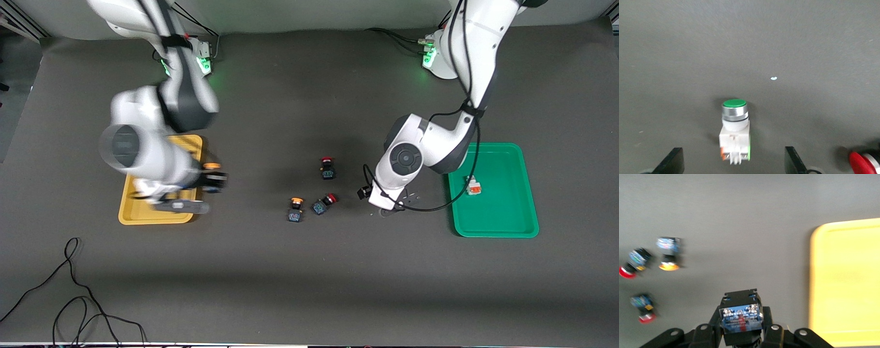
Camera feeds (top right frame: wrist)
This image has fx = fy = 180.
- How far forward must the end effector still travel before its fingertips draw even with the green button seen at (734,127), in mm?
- 17 mm
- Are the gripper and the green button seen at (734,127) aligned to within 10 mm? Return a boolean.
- false
